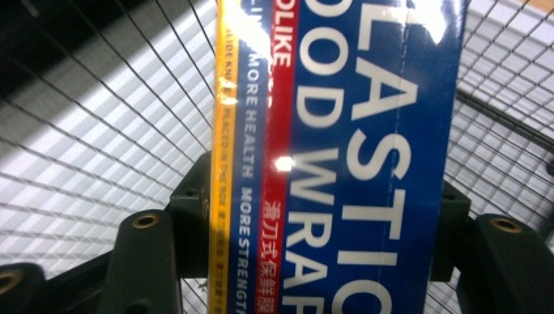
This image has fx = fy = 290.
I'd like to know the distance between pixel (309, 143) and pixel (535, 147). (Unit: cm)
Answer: Around 23.8 cm.
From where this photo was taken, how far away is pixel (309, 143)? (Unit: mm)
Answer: It's about 53 mm away.
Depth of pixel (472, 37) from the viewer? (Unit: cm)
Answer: I'd estimate 24.0 cm.
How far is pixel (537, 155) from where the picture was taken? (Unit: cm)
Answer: 20.3 cm from the camera.
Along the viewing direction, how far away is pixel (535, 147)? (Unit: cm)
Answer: About 20.5 cm.
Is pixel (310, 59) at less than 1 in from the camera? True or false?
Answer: False.
